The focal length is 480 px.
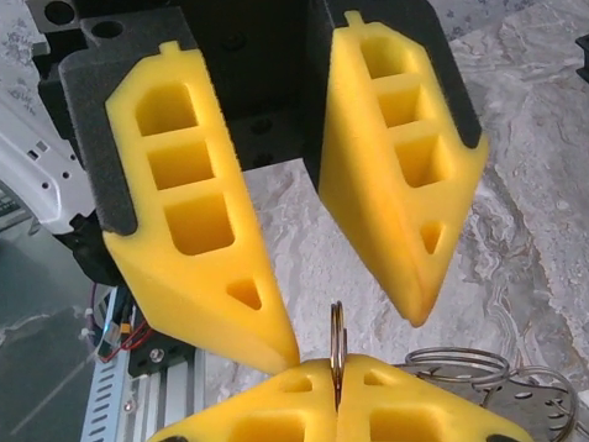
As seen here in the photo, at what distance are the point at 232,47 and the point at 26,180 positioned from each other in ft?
1.196

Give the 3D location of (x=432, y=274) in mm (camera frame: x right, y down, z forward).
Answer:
(26, 10, 91)

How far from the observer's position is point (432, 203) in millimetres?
93

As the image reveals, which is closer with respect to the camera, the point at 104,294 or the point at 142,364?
the point at 142,364

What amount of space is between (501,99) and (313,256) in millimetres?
292

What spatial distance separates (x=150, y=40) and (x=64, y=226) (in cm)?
38.2

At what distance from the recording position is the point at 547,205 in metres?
0.425

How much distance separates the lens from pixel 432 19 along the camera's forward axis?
10.6 centimetres

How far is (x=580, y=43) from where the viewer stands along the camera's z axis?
491 mm

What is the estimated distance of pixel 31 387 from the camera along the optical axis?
0.552 metres

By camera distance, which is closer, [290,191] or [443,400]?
[443,400]

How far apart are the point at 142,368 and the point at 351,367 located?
44.8 centimetres

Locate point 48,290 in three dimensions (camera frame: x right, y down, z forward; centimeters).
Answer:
(-32.3, 9.2, 66.4)

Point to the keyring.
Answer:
[336,346]

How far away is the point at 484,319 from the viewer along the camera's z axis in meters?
0.380

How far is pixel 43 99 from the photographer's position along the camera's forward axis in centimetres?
12.0

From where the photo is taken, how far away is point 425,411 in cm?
7.1

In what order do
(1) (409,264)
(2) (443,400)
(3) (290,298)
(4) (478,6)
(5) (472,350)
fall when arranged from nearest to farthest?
1. (2) (443,400)
2. (1) (409,264)
3. (5) (472,350)
4. (3) (290,298)
5. (4) (478,6)
